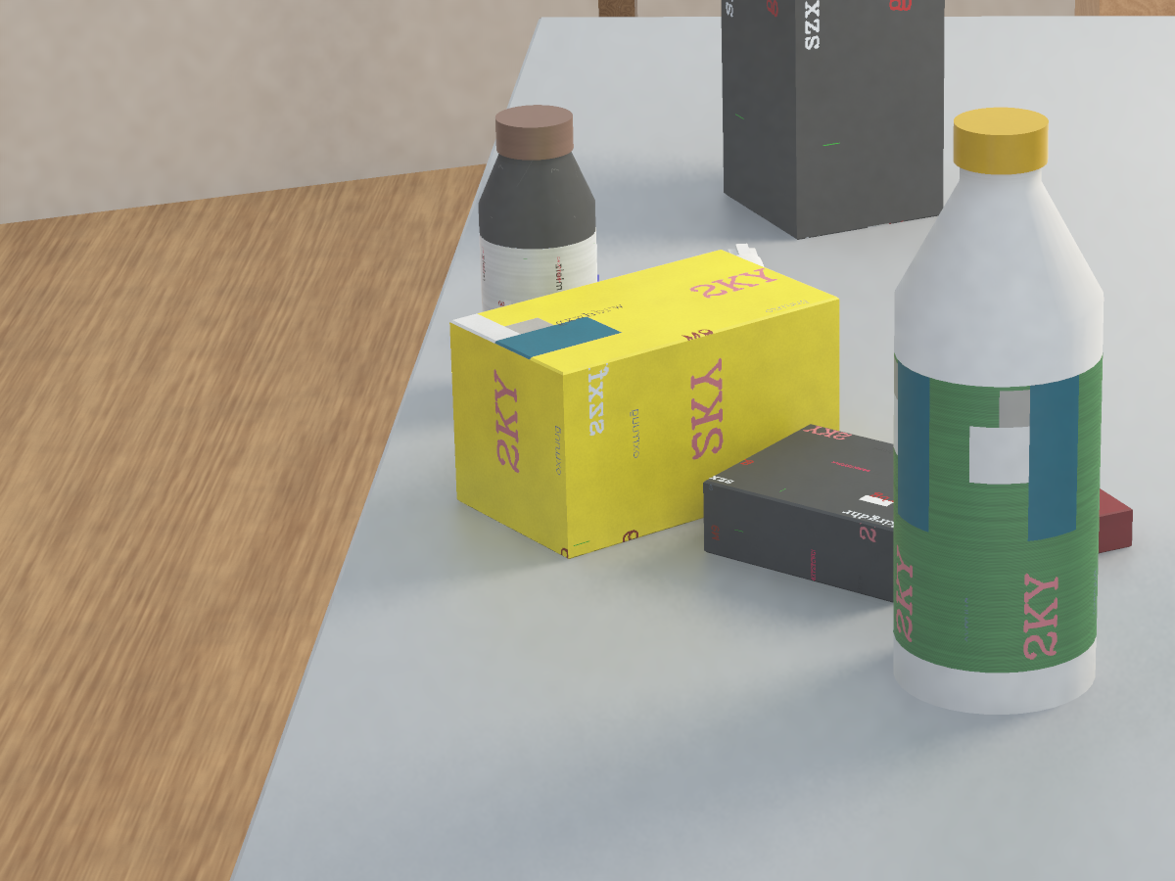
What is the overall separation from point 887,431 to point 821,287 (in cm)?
16.8

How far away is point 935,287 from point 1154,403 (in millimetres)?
316

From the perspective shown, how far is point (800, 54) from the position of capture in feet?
5.687

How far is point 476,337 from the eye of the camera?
57.35 inches

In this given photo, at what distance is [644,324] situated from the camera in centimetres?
145.9

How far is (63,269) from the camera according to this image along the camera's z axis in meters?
4.157

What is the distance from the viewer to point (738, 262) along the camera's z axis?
1.520 m

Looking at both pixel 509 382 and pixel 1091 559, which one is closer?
pixel 1091 559

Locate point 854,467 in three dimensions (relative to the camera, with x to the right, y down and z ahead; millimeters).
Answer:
(95, 10, 1442)

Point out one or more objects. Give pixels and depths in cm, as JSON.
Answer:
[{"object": "box", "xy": [634, 395], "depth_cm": 143.8}]

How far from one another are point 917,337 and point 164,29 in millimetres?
3081

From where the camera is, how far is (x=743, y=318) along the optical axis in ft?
4.798

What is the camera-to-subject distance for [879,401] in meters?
1.580

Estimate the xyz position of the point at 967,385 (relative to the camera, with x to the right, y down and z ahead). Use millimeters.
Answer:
(120, -17, 1274)

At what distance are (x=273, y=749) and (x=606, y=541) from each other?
167.4 centimetres

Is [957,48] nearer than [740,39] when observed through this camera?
No

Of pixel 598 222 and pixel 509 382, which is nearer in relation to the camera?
pixel 509 382

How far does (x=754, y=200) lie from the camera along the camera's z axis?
1.797 m
